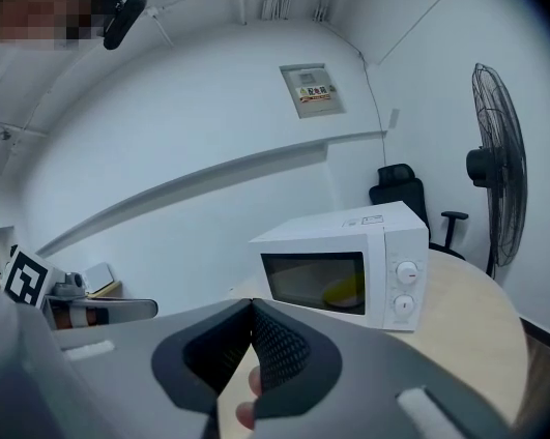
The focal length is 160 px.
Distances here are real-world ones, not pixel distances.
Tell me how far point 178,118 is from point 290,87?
38.87 inches

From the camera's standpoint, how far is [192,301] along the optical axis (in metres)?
1.290

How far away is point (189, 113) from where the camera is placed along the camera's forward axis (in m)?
1.016

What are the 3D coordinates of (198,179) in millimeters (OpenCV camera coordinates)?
(-653, -351, 1223)

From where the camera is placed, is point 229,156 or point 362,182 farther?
point 362,182

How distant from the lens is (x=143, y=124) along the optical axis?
95.8 centimetres

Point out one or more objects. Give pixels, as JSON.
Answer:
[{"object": "standing fan", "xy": [485, 162]}]

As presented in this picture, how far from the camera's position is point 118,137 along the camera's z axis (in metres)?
0.922

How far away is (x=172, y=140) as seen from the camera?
1.019 meters

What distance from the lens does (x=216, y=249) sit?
4.227ft

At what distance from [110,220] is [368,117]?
2.742m

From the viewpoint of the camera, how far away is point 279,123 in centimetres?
112.5

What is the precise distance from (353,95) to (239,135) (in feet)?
3.732

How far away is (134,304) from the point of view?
0.415ft

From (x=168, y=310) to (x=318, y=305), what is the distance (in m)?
1.667

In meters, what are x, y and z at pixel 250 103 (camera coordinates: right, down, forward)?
(-0.175, -0.939, 1.079)

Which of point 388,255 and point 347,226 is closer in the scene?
point 388,255

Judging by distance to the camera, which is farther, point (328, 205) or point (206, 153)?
point (328, 205)
